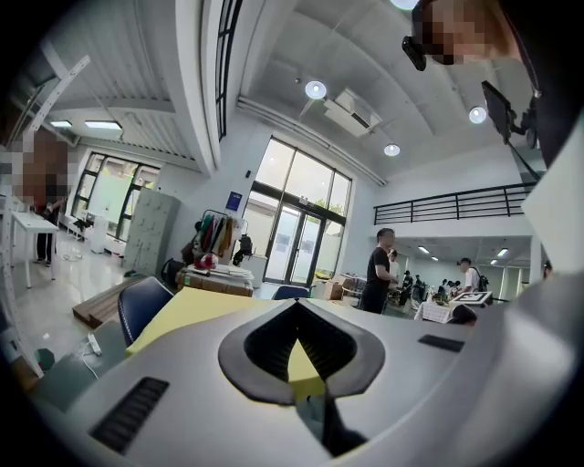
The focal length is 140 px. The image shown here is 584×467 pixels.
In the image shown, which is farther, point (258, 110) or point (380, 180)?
point (380, 180)

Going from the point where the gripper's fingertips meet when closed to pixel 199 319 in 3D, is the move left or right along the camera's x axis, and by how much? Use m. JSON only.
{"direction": "left", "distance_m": 0.432}

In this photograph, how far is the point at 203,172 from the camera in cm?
282.4

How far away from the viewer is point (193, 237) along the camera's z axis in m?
2.576

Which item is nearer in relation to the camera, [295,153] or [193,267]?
[193,267]

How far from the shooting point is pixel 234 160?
3.264 m

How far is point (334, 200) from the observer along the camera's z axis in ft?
15.967

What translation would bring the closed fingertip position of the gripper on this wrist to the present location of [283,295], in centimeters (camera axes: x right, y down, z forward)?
(-9.5, 47.6, 97.8)

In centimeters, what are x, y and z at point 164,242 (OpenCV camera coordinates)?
(-278.9, 21.3, 235.4)

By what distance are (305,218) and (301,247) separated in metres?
0.932

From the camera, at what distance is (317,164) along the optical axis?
4.680m

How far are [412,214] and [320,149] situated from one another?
385.6 cm

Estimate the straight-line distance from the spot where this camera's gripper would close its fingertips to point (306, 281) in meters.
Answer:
4.462

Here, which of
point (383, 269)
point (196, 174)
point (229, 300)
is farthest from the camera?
point (196, 174)

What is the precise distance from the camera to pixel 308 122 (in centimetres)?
396.9

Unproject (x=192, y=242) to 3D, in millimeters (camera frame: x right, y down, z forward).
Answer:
(-2105, 204, 2493)

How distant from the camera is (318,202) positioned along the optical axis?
4590mm

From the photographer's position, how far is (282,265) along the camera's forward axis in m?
4.035

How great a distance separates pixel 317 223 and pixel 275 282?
2.303 meters

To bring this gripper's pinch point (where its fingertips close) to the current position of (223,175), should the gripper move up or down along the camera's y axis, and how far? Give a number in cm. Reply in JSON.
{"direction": "up", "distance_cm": 149.4}

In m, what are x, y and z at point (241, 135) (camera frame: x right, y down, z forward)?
(-1.492, -2.763, 3.335)

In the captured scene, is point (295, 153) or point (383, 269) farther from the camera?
point (295, 153)

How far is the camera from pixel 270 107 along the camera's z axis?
3.515 m

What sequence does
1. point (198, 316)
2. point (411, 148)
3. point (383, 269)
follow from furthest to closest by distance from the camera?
point (411, 148) → point (383, 269) → point (198, 316)

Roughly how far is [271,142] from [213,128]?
8.515 feet

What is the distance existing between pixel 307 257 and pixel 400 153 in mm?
5588

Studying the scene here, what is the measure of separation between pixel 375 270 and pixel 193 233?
3.590 meters
